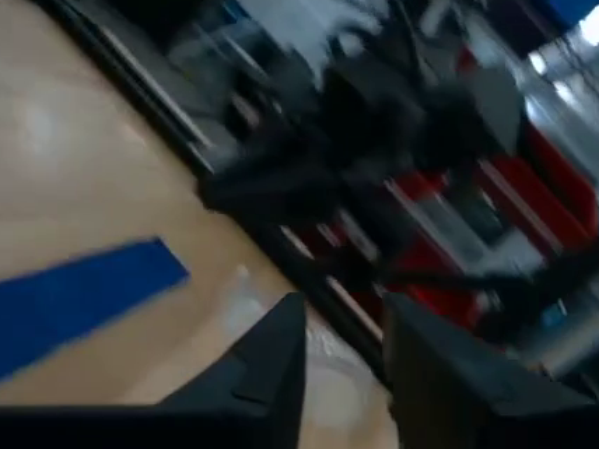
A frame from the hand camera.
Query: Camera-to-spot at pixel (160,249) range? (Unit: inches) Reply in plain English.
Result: Looks like 16.1 inches.
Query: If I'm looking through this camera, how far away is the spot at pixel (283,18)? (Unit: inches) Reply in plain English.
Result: About 186.9 inches from the camera.
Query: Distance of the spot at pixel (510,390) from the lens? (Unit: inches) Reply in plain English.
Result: 2.4 inches or so.
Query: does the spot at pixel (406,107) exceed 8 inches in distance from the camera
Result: yep
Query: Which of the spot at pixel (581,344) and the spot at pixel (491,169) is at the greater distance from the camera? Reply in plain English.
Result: I'd go with the spot at pixel (581,344).
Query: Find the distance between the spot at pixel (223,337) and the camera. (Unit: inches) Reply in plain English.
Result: The depth is 15.3 inches.
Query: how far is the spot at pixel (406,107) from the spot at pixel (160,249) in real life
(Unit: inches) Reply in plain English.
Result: Roughly 9.8 inches.
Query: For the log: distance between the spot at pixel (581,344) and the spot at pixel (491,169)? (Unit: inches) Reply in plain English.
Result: Straight line: 177.3 inches.
